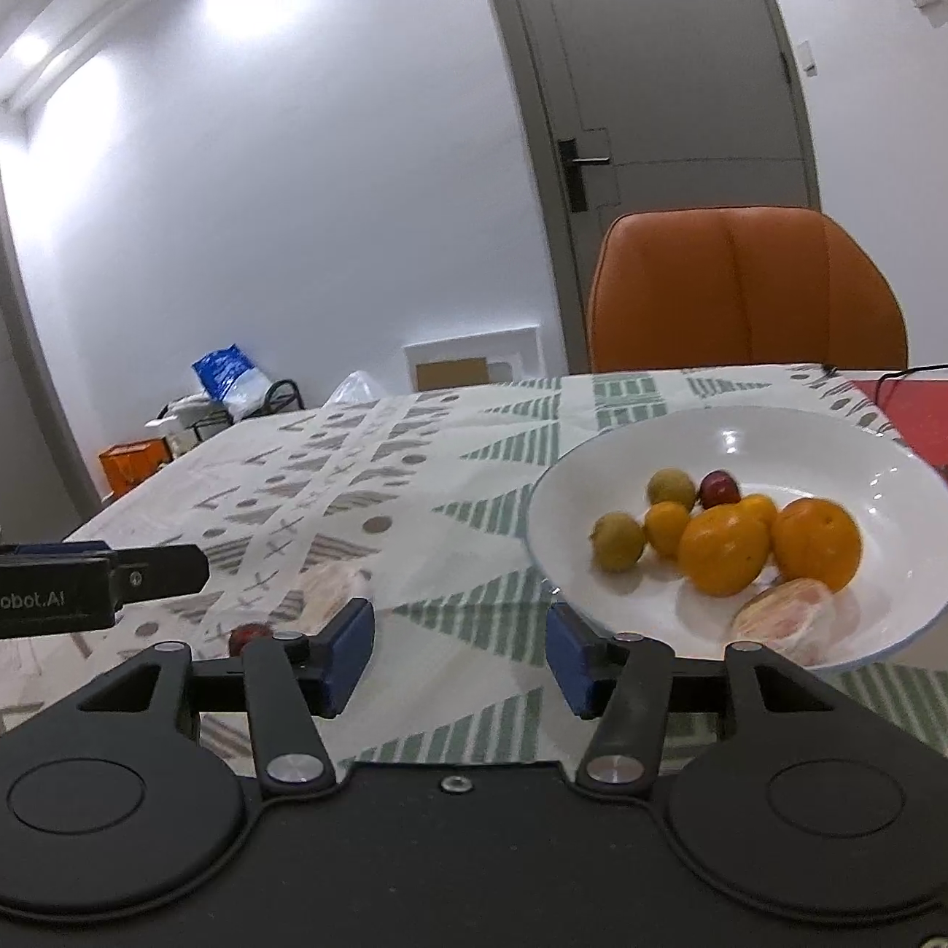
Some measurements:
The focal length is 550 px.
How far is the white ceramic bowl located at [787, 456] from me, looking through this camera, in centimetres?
Approximately 26 centimetres.

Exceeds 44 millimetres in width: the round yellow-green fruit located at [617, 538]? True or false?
False

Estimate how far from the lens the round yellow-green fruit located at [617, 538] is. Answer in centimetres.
Roughly 23 centimetres from the viewpoint.

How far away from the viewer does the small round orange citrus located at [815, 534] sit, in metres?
It's 0.18 metres away.

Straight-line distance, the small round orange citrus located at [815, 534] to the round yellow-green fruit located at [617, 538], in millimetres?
Roughly 87 millimetres in a straight line.

